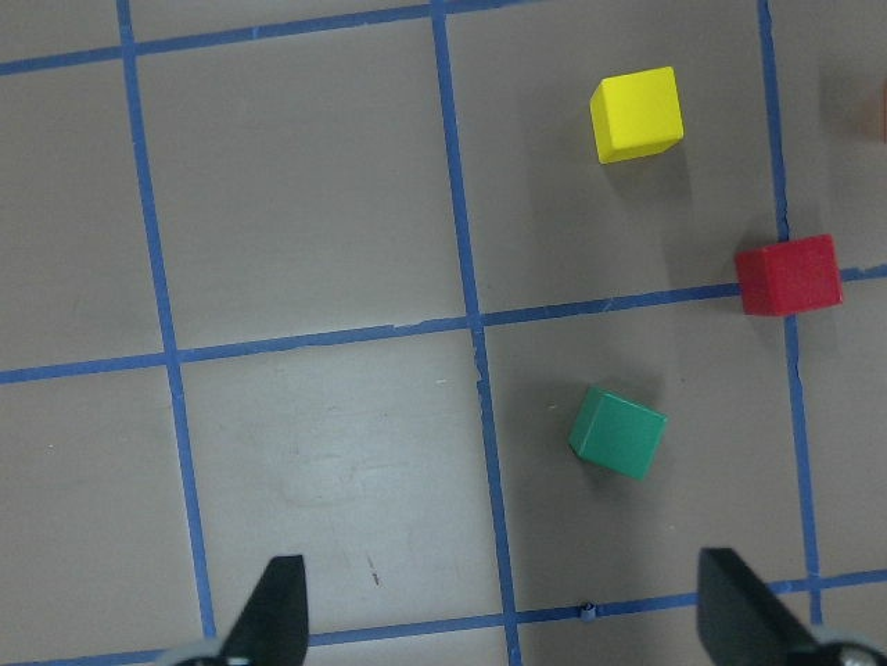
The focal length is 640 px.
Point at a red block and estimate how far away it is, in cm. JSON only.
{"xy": [786, 278], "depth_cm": 44.4}
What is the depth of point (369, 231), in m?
0.496
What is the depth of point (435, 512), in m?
0.507
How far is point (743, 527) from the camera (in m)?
0.504
